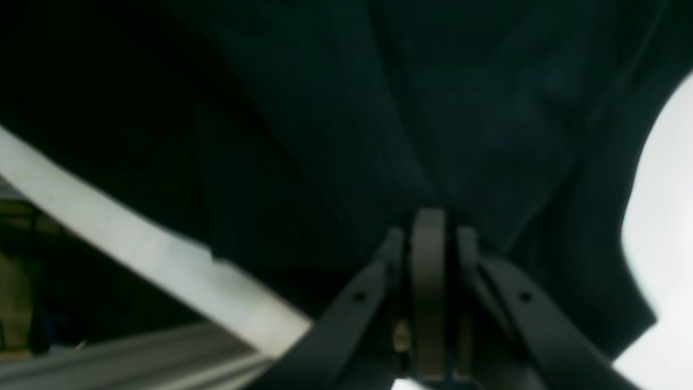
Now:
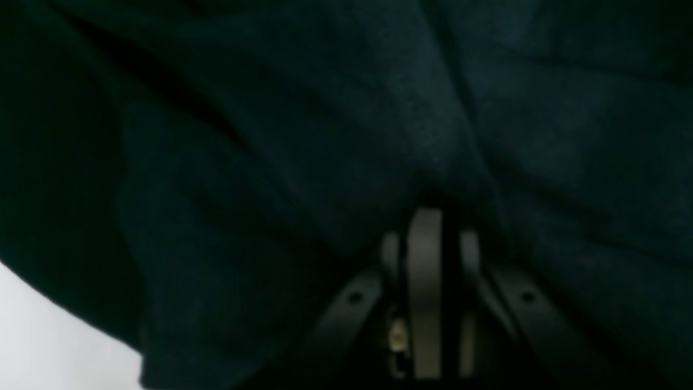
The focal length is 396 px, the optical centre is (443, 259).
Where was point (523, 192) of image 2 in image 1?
[625, 21]
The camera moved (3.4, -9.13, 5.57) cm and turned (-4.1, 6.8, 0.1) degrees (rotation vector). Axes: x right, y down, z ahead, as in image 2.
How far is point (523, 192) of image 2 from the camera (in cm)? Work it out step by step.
Same point in image 1: (625, 21)
Lens distortion: small
Corrected for the turn = (625, 21) rotated by (4.1, -6.8, -0.1) degrees = (577, -7)
Disparity in y = -7 − 192 = -199 px
Pixels from centre = -7 − 259 = -266 px
Depth = (focal length × move down − pixels from centre × move ahead) ÷ disparity = (396 × (-9.13) − (-266) × 5.57) ÷ (-199) = (-3615.48 − (-1481.62)) ÷ (-199) = -2133.86 ÷ (-199) = 10.7 cm
